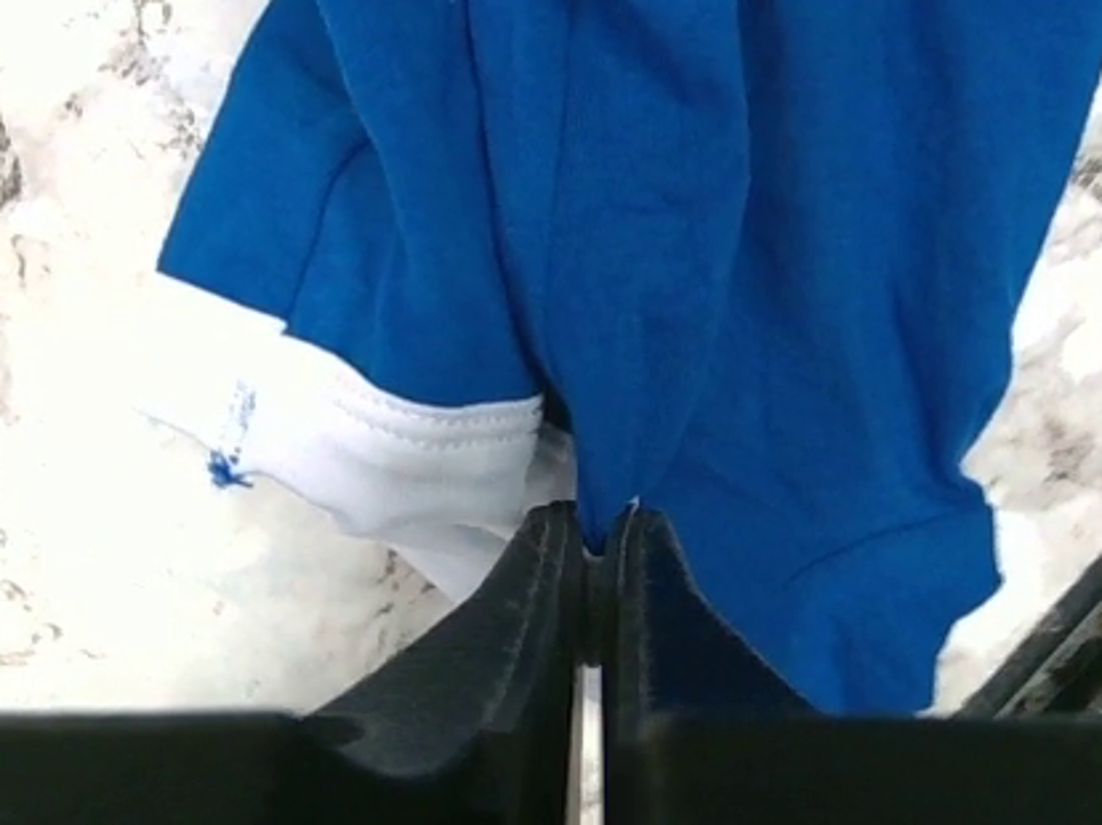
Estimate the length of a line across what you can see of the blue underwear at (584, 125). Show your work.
Physical span ≈ 12.8 cm
Endpoints: (248, 44), (1045, 238)
Span in pixels = √((1045 − 248)² + (238 − 44)²) = 820 px
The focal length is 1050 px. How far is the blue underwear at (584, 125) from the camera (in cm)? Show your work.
Depth = focal length × physical span ÷ span in pixels = 1050 × 12.8 ÷ 820 = 16.4 cm
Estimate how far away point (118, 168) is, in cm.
15.7
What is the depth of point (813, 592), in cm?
18.0
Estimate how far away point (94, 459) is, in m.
0.16
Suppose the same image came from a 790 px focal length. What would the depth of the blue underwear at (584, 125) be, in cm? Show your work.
Depth = focal length × physical span ÷ span in pixels = 790 × 12.8 ÷ 820 = 12.3 cm
